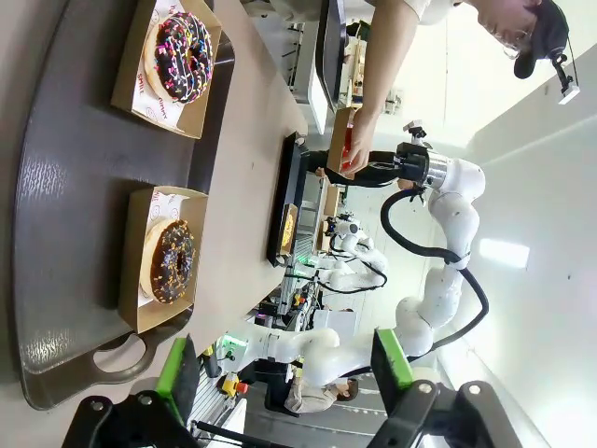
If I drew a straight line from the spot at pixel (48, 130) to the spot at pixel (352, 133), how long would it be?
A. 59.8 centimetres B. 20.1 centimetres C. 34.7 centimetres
A
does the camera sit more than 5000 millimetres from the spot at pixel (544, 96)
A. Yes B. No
B
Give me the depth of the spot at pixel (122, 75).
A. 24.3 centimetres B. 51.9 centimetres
A
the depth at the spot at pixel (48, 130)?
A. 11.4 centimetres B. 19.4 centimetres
B
